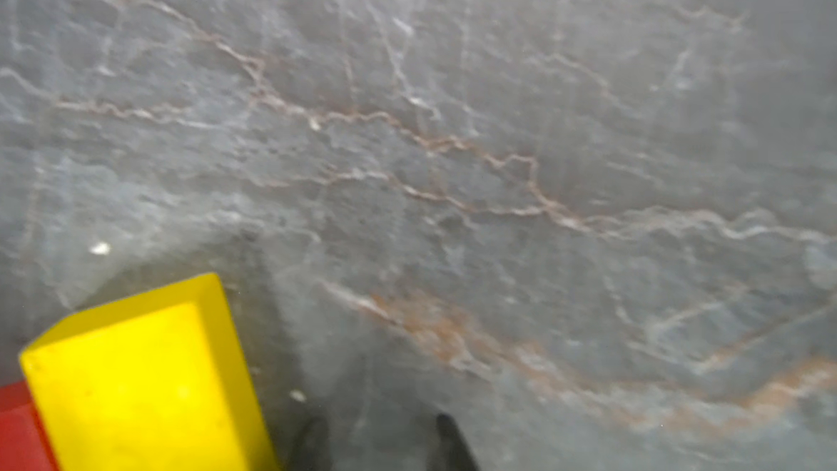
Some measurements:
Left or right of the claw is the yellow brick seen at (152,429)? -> Left.
